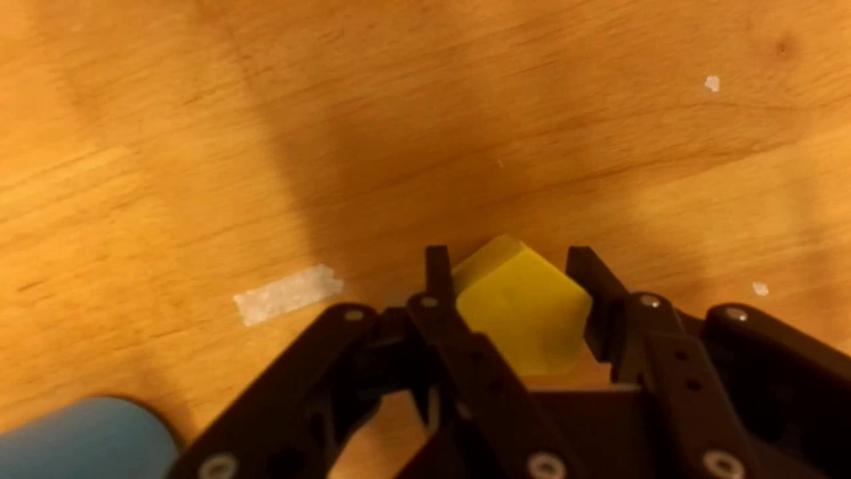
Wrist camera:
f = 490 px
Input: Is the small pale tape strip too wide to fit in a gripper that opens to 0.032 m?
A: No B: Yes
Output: A
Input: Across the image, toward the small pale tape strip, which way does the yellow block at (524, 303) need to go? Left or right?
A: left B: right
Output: A
